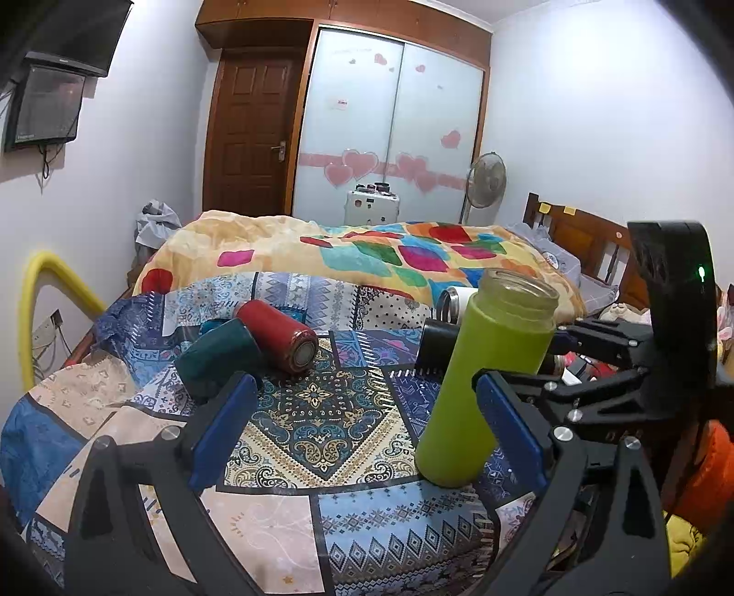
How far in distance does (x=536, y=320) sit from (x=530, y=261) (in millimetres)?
1089

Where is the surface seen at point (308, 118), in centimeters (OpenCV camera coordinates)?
(-44.6, -133.9, 179.5)

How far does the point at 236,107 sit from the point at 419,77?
171.2 cm

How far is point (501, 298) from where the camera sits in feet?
0.472

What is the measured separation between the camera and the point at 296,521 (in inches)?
6.10

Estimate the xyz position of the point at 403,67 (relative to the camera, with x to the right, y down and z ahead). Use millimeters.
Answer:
(286, -1842, 1712)

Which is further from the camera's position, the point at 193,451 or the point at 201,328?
the point at 201,328

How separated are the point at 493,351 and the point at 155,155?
7.266ft

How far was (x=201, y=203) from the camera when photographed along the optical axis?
2366 mm

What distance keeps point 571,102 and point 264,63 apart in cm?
263.3

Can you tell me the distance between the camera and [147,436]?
0.594 ft

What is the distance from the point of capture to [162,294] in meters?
0.554

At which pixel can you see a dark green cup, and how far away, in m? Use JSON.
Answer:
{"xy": [216, 358], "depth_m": 0.243}

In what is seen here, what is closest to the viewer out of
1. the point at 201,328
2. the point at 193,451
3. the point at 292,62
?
the point at 193,451

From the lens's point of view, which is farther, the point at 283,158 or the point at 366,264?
the point at 283,158

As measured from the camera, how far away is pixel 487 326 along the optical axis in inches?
5.77

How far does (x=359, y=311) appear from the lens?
2.066ft

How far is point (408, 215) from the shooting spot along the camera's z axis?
7.485 feet

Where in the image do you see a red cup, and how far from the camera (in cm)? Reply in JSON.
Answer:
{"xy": [280, 335], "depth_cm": 30.1}

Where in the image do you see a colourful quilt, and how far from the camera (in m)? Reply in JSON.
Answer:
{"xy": [367, 257], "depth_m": 0.741}
